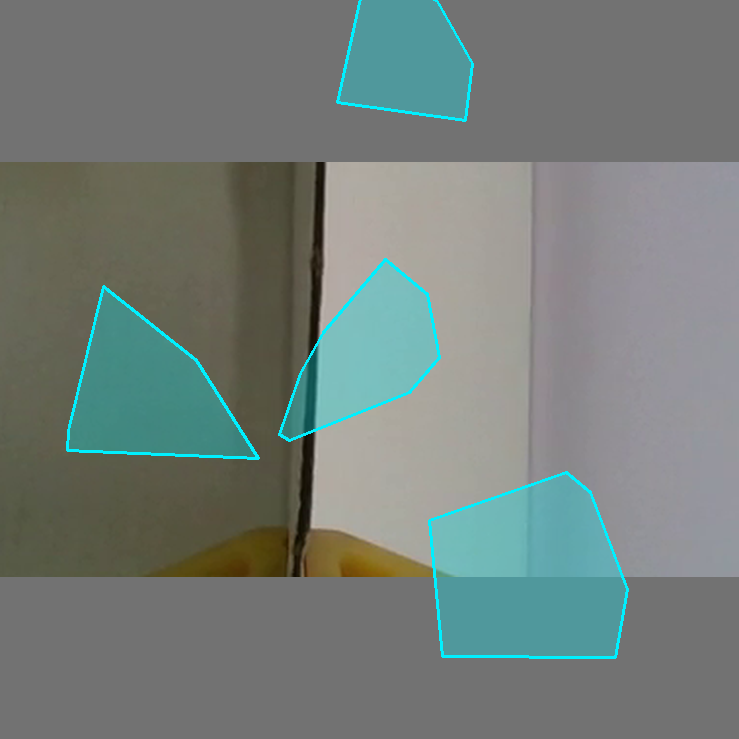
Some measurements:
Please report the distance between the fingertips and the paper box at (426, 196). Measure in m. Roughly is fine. 0.32 m.
